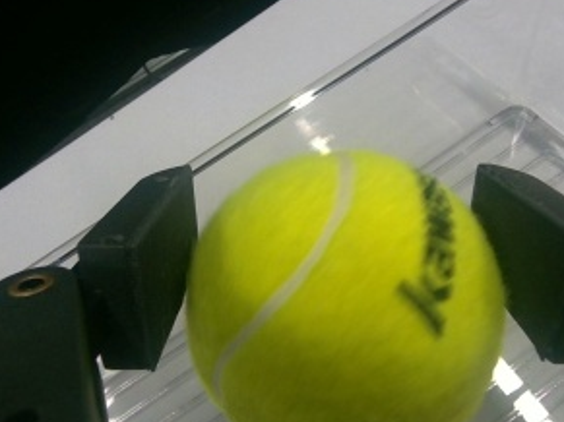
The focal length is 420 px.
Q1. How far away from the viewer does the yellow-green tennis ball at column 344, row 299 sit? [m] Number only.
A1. 0.064

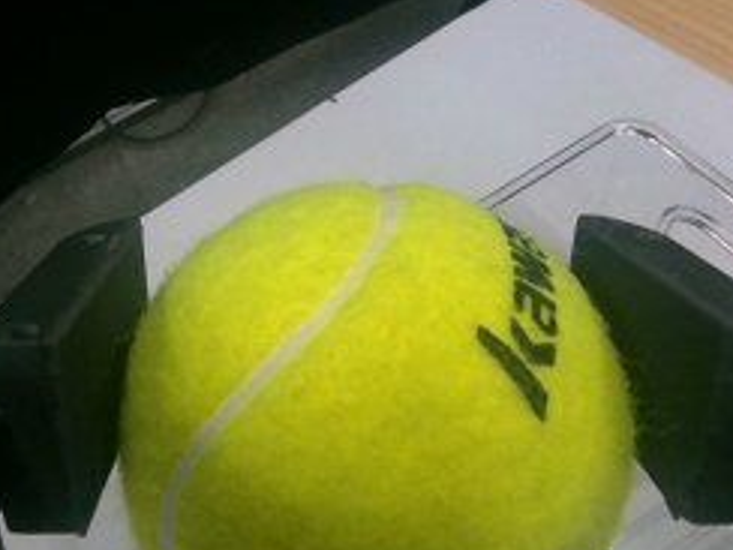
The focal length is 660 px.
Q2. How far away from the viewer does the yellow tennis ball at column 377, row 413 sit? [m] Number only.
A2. 0.065

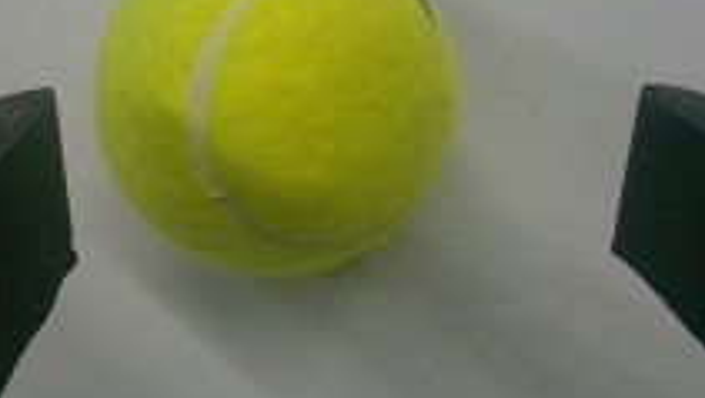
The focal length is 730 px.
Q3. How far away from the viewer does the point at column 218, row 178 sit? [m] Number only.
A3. 0.110

